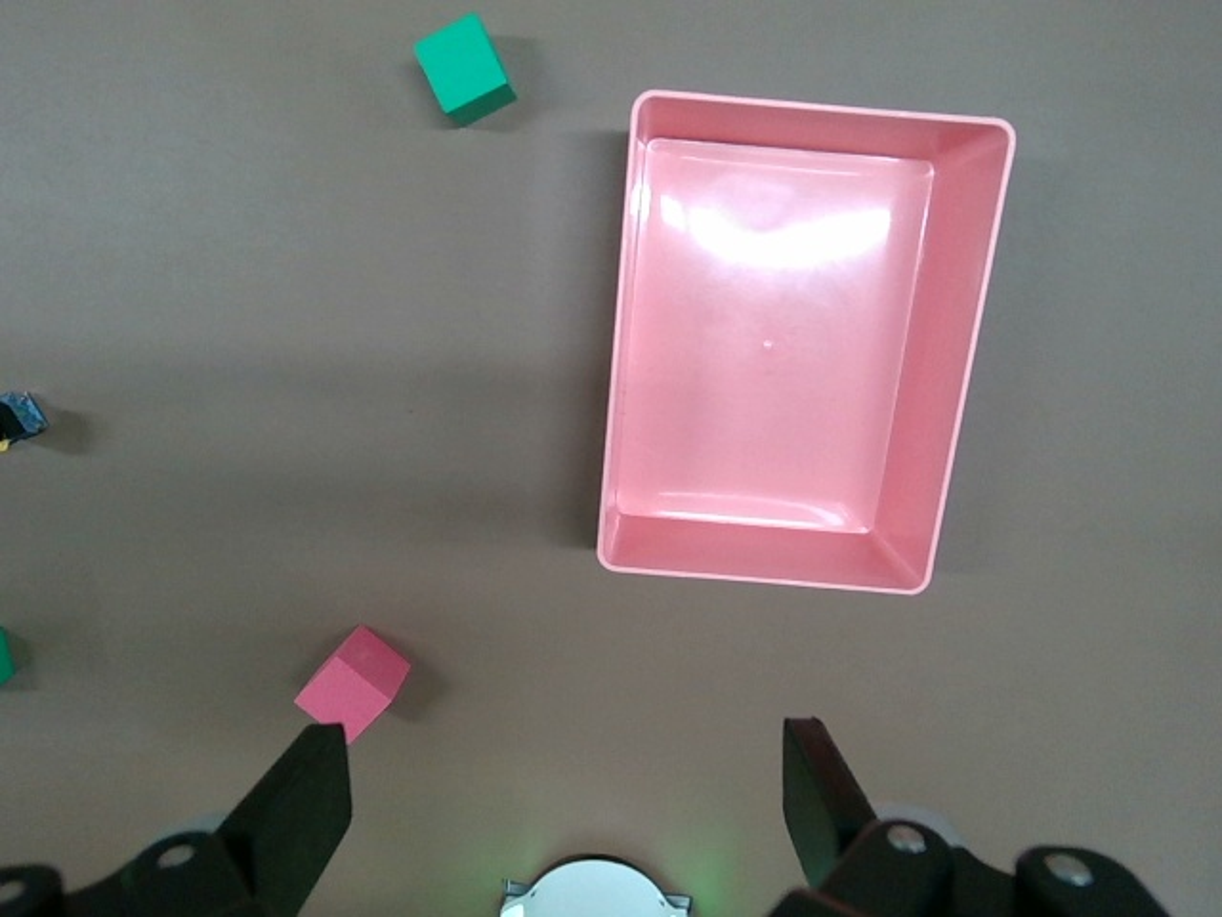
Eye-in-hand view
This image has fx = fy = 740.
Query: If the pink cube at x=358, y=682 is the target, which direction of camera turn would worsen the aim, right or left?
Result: right
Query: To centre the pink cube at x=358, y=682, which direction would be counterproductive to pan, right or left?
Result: right
